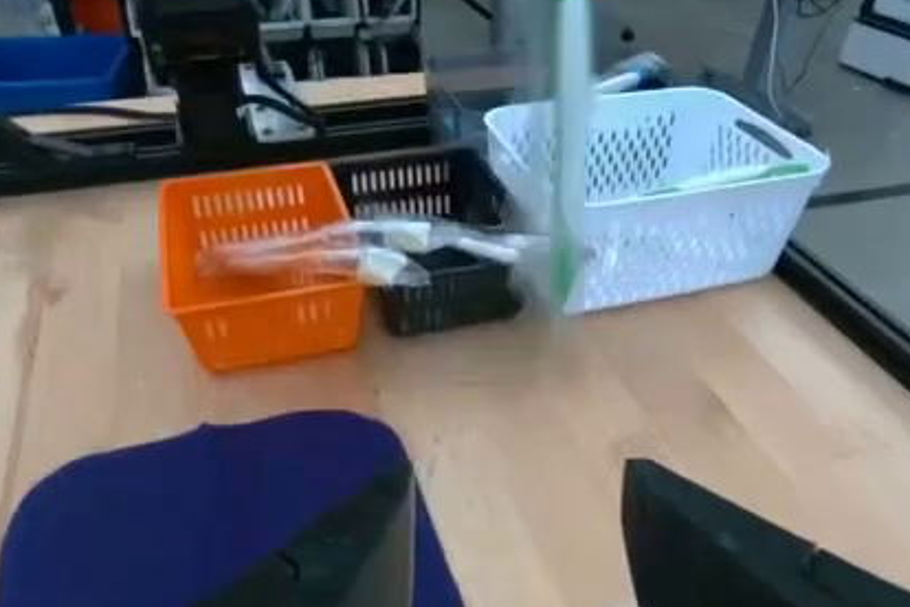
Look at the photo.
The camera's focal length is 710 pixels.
Where is the orange basket at (275, 317) relative to the black basket at (436, 183) in the image, left or right? left
Would 10 inches of travel straight ahead put the fingertips short of the black basket at (436, 183)? Yes.
Say whether the orange basket at (275, 317) appears up or down from the black basket at (436, 183) in the image. down
